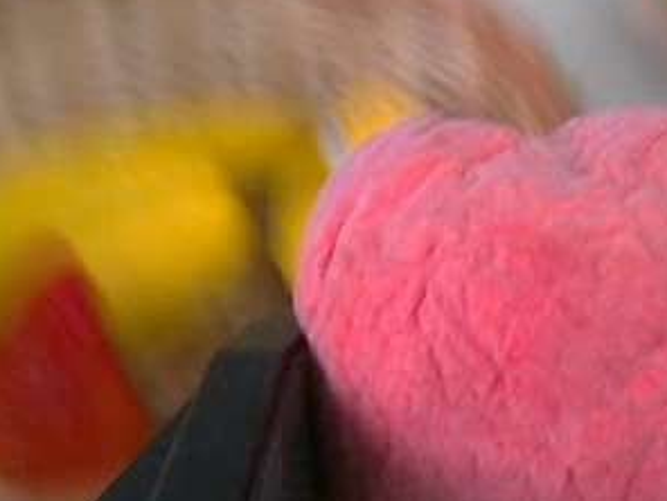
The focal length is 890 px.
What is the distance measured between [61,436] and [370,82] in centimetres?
13.6

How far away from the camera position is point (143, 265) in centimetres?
25.9

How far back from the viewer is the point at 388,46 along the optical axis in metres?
0.27

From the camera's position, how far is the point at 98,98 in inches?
11.62

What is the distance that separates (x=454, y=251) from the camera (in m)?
0.07

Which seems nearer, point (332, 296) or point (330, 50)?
point (332, 296)

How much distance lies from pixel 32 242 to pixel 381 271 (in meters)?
0.21

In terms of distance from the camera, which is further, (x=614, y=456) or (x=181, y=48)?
(x=181, y=48)

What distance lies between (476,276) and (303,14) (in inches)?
8.43

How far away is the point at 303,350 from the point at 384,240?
13 millimetres

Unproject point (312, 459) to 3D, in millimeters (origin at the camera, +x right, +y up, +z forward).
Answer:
(-2, -19, 81)

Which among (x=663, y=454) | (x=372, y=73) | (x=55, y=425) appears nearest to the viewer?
(x=663, y=454)

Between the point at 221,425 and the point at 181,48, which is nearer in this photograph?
the point at 221,425

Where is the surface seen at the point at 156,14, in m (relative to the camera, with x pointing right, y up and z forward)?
(-0.053, 0.072, 0.281)

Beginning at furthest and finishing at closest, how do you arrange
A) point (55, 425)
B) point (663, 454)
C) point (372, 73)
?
point (372, 73)
point (55, 425)
point (663, 454)

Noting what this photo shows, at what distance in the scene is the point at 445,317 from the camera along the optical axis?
0.242 ft

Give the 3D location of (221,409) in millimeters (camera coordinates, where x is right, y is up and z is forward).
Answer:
(-9, -13, 74)

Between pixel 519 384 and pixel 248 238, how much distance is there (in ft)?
0.67

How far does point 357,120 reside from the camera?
276 millimetres

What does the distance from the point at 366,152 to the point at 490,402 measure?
2.9 cm

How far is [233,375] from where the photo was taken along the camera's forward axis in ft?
0.26

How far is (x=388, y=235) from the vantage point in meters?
0.08

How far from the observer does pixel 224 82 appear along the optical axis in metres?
0.30
